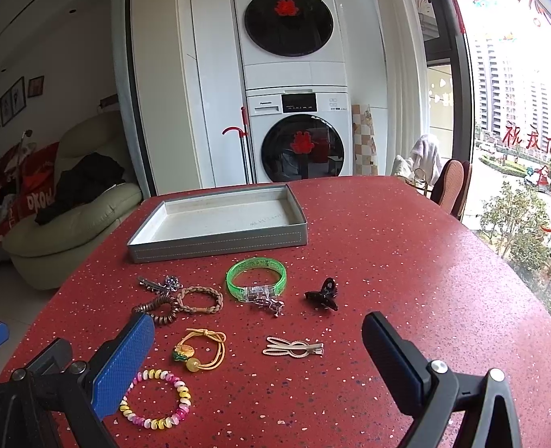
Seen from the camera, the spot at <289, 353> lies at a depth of 20cm.
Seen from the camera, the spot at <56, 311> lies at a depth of 25cm.
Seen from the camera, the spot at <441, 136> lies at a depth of 146cm.
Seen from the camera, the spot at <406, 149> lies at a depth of 116cm.
